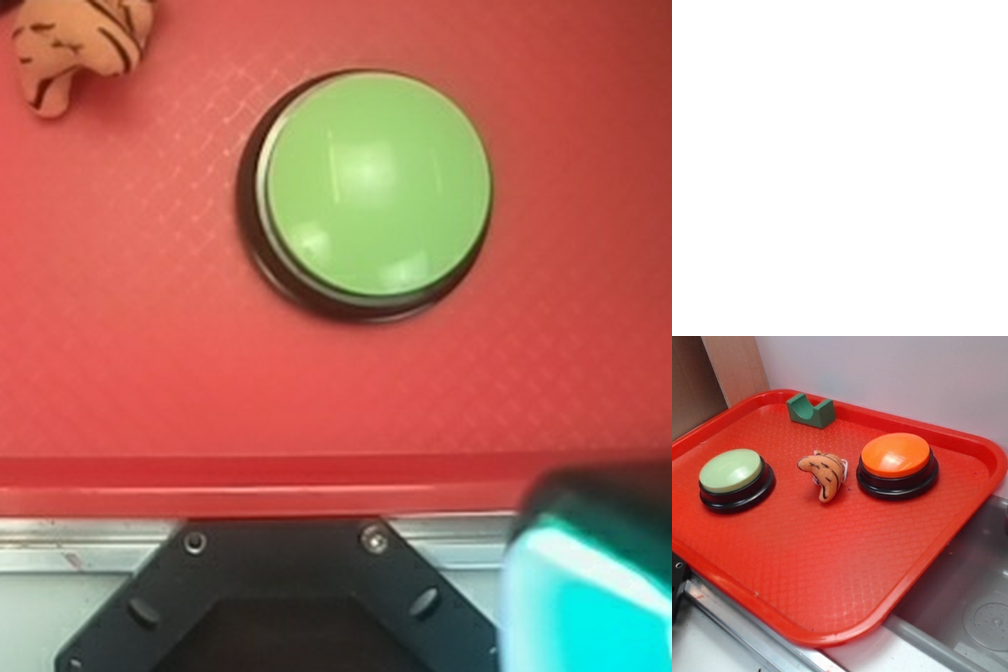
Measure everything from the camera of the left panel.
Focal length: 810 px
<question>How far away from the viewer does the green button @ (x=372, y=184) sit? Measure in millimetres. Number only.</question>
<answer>252</answer>
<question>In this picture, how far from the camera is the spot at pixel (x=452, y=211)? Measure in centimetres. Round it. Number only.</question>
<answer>26</answer>
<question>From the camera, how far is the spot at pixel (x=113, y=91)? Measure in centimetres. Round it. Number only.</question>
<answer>27</answer>
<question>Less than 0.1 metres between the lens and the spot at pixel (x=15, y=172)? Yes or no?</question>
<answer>no</answer>
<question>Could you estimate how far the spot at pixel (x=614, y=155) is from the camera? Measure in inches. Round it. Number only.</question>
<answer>12</answer>
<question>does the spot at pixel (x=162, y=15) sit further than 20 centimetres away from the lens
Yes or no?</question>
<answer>yes</answer>
